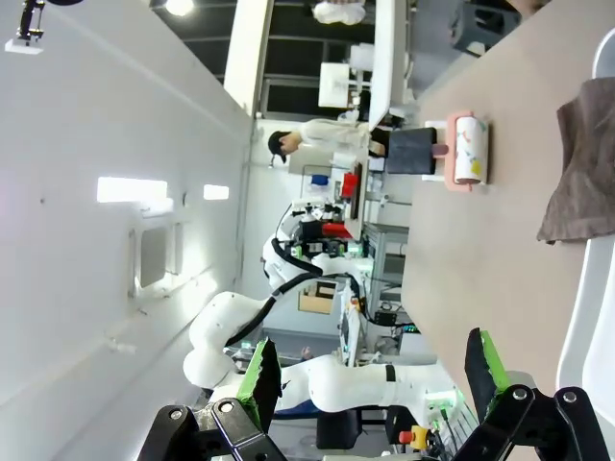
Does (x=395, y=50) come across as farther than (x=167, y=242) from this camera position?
No

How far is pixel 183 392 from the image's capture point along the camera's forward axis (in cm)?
362.2

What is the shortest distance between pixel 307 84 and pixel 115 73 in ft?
14.595

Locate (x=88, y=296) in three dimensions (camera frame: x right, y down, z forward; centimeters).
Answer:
(-143.4, 37.2, 204.6)

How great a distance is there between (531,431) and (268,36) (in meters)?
6.800

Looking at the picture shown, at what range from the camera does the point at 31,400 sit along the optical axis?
1.383 m

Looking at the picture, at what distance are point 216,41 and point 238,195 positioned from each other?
9.031 ft

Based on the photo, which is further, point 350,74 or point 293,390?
point 350,74

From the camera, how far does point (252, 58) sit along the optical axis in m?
5.499

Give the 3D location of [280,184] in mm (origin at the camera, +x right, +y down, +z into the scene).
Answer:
(-370, -954, 5896)

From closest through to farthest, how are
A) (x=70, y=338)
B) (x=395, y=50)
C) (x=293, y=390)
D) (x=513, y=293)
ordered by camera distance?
(x=513, y=293)
(x=293, y=390)
(x=395, y=50)
(x=70, y=338)

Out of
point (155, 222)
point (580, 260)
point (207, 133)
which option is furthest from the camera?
point (207, 133)

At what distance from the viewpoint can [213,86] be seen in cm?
405.6

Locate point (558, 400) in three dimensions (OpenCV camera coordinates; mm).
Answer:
(69, 43, 69)

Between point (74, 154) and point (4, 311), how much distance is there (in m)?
1.029

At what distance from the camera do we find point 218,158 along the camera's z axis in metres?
4.568

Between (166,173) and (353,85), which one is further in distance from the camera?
(353,85)

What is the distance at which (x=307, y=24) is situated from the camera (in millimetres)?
5546

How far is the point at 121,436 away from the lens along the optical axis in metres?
2.292

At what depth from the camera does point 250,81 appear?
562.8 cm

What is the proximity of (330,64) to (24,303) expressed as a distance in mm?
4634

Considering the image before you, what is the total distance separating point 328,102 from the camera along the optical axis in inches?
187.54

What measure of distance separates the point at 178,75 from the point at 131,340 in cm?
250.8
